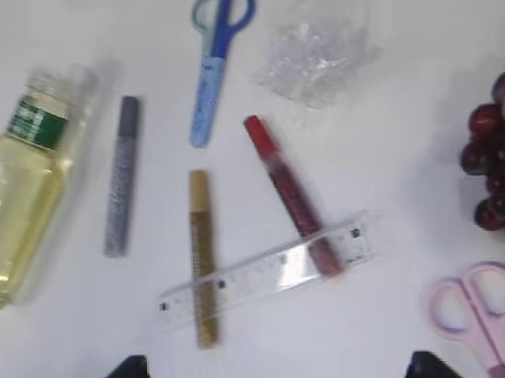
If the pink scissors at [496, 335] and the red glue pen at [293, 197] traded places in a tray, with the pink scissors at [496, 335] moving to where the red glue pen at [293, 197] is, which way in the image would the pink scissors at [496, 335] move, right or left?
left

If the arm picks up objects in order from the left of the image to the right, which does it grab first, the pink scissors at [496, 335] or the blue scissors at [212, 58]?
the blue scissors

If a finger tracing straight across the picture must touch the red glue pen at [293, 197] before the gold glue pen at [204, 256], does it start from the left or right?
right

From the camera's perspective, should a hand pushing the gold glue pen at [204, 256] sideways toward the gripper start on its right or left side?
left

